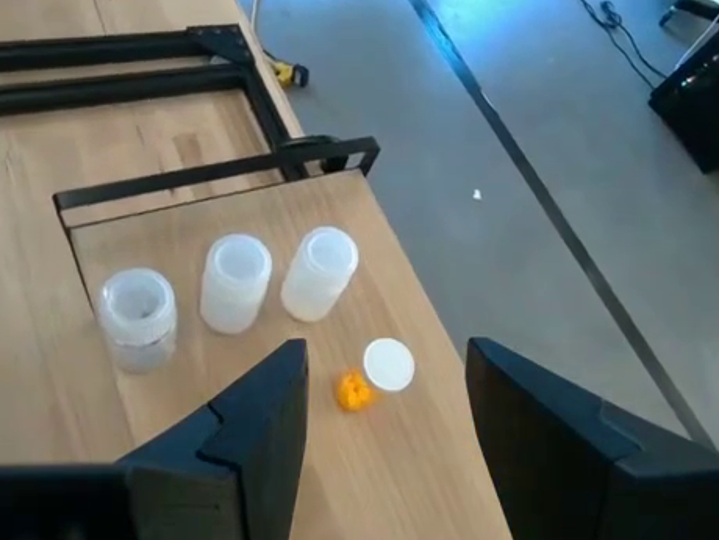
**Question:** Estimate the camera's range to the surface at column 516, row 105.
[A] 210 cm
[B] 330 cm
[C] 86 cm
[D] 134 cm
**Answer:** A

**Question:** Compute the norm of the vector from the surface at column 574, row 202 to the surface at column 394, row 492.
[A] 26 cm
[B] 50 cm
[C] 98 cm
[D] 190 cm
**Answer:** D

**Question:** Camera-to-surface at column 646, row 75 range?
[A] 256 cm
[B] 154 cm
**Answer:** A

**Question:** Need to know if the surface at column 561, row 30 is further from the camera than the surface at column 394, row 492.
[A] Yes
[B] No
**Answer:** A

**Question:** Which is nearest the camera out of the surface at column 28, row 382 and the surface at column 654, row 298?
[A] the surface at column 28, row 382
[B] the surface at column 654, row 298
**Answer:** A

